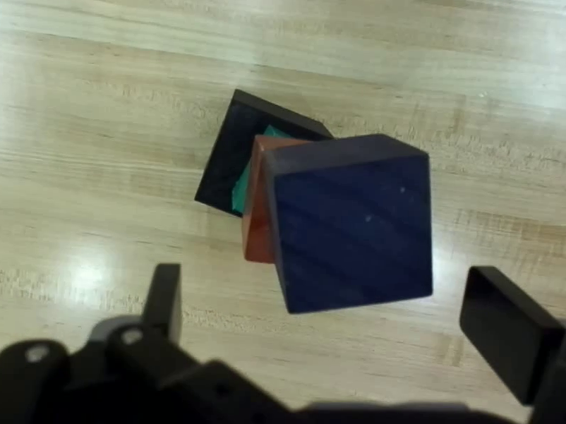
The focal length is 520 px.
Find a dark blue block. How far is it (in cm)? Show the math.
Pixel: (348, 190)
Edge pixels: (271, 231), (430, 212)
Span in pixels = √((430 - 271)² + (231 - 212)²) = 160 px
Physical span ≈ 5.1 cm
Distance = focal length × physical span / span in pixels = 520 × 5.1 / 160 = 16.6 cm
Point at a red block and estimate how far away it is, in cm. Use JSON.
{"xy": [257, 233], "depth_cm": 22.3}
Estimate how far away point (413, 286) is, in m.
0.175
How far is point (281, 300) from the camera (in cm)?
41.5
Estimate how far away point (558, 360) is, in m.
0.101
